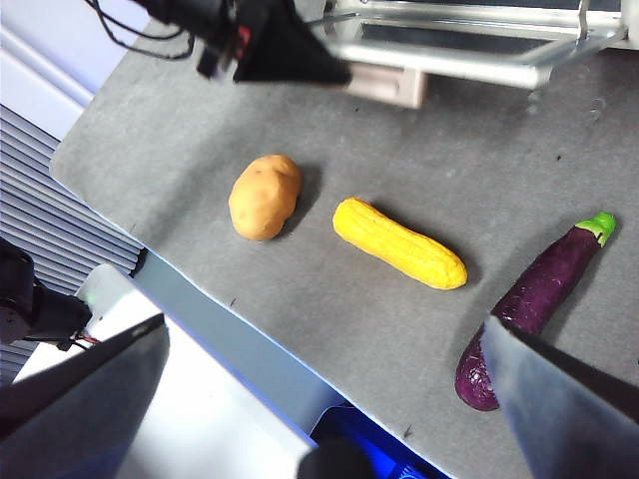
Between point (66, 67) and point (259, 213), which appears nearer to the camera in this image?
point (259, 213)

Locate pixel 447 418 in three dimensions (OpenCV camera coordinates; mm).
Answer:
(86, 130, 325)

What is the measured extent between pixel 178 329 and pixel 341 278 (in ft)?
0.657

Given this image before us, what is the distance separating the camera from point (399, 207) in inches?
16.30

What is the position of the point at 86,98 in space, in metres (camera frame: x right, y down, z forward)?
(-0.739, -0.429, 1.386)

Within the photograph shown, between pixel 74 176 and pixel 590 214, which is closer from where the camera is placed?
pixel 590 214

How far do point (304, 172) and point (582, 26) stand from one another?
27.9 cm

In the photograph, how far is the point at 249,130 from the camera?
56.2cm

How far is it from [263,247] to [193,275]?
0.306 ft

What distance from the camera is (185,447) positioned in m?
0.423

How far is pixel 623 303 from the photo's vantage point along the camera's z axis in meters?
0.302

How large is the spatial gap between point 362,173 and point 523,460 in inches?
10.94

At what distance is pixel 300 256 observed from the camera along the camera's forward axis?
17.51 inches

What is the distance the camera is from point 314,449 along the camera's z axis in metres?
0.127

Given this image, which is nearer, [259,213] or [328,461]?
[328,461]

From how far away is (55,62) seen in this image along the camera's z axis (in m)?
1.283

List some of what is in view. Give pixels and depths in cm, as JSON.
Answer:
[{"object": "dark purple sweet potato", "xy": [534, 300], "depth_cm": 29.9}, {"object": "tan-brown potato", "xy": [265, 196], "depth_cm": 43.2}, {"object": "yellow corn cob", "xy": [398, 242], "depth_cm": 36.1}]

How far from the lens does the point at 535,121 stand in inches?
15.19
